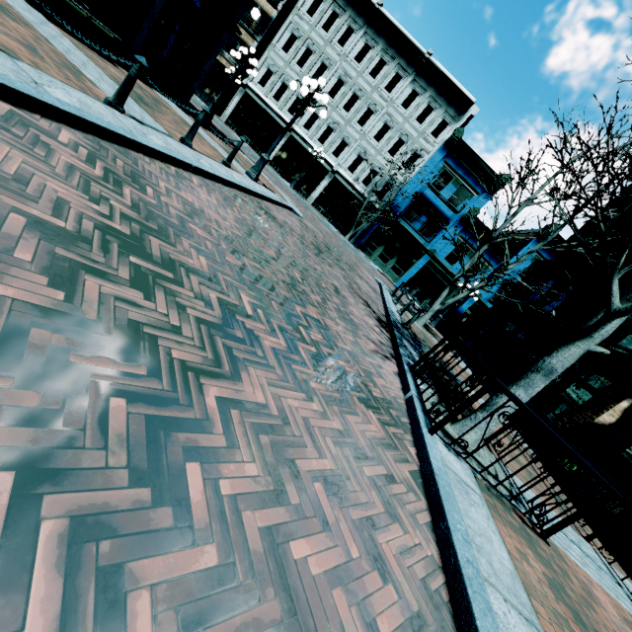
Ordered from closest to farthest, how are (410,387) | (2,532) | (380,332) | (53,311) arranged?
(2,532) → (53,311) → (410,387) → (380,332)

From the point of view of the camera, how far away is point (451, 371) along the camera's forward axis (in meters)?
10.0

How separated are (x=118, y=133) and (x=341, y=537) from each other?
5.02 meters

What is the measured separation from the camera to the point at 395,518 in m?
2.35

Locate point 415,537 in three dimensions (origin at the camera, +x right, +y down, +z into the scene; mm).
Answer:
(735, 1643, 2342)

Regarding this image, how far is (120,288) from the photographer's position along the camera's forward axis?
2092 millimetres

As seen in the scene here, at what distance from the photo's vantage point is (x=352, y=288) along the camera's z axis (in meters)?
9.21

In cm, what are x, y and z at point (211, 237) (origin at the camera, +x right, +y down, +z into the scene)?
(-134, -101, 406)

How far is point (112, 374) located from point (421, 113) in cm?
2946

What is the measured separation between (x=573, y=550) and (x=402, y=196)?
23.6 m

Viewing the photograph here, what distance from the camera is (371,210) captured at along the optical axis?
84.8ft

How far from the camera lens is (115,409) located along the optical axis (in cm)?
145

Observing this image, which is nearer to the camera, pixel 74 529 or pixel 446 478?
pixel 74 529

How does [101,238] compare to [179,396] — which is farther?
[101,238]

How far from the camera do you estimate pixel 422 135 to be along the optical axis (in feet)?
80.9

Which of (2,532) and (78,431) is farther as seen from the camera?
(78,431)

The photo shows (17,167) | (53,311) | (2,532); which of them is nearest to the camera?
(2,532)

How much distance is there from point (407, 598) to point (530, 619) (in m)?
1.31

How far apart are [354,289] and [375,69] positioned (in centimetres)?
2383

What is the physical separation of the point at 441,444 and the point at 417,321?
35.8 ft

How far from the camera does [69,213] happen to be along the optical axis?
2.31 meters

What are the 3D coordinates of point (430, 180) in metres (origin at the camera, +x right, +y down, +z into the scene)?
(8.40, -10.00, 23.27)

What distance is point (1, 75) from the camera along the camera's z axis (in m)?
2.85
